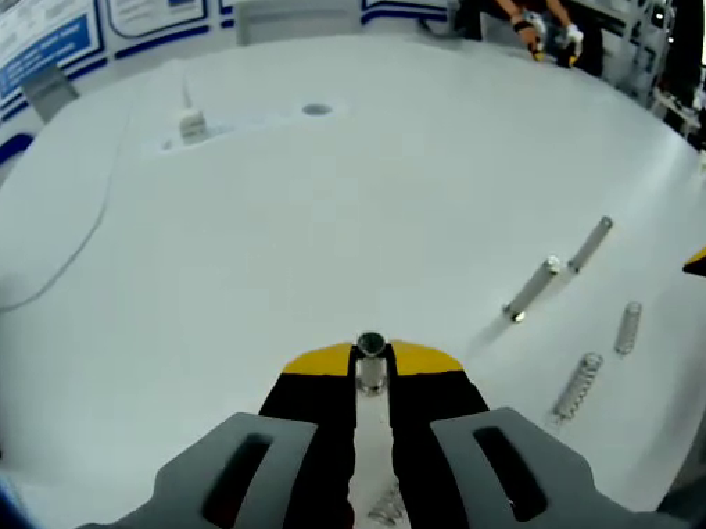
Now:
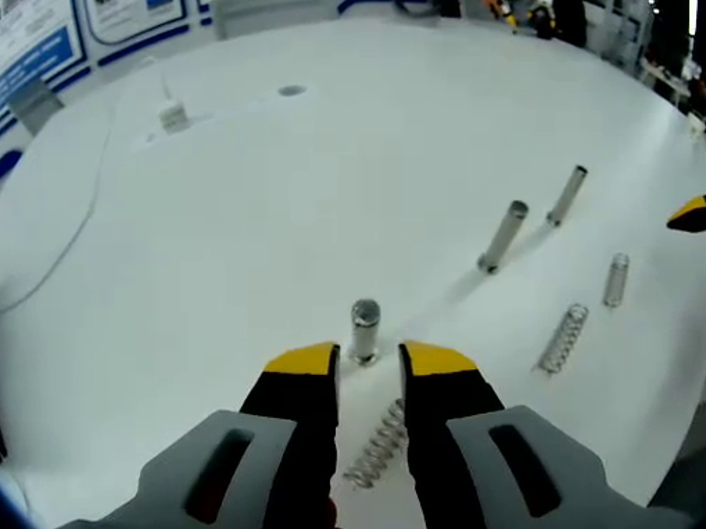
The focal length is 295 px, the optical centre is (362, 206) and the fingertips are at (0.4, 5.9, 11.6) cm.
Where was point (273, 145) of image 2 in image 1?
[297, 166]
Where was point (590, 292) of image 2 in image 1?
[604, 340]
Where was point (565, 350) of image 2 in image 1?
[578, 397]
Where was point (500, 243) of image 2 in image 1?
[528, 294]
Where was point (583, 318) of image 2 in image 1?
[597, 366]
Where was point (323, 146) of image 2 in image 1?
[349, 172]
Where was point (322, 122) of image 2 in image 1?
[347, 146]
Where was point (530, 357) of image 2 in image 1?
[546, 402]
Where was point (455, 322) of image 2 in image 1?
[479, 366]
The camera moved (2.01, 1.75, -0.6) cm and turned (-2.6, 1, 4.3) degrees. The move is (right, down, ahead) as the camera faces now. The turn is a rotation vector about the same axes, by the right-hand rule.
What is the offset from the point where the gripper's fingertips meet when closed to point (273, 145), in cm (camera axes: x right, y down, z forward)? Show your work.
Match in image 1: (297, 166)
Lens distortion: too large to triangulate
Depth ≈ 29.1 cm
Right of the camera ≈ -9.2 cm
Down from the camera ≈ -6.4 cm
From the fingertips = (right, down, depth) - fingertips = (-9.2, -6.4, 29.1) - (0.4, 5.9, 11.6) = (-9.6, -12.3, 17.5) cm
Is that point where the fingertips would close? no
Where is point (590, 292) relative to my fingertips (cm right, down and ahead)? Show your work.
Match in image 1: (604, 340)
Lens distortion: too large to triangulate
Depth ≈ 16.7 cm
Right of the camera ≈ 17.3 cm
Down from the camera ≈ 6.5 cm
From the fingertips = (right, down, depth) - fingertips = (17.3, 6.5, 16.7) - (0.4, 5.9, 11.6) = (16.9, 0.6, 5.1) cm
Is that point where the fingertips would close? no
